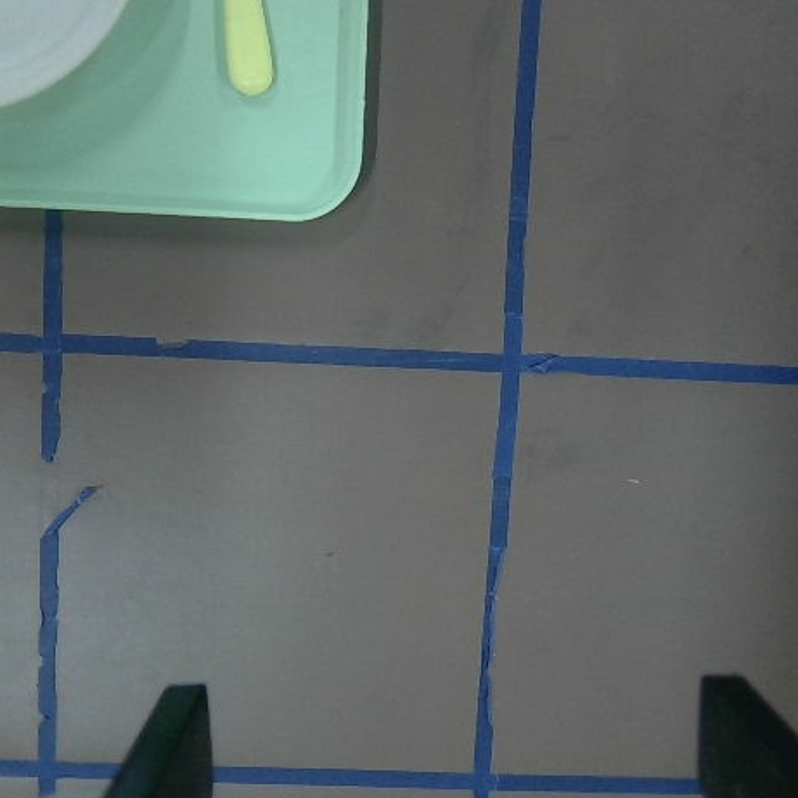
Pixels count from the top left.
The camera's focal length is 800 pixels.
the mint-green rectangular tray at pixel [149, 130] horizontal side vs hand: left
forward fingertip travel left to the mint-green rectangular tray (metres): 0.265
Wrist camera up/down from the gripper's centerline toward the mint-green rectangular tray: up
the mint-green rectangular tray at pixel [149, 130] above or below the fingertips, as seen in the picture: above
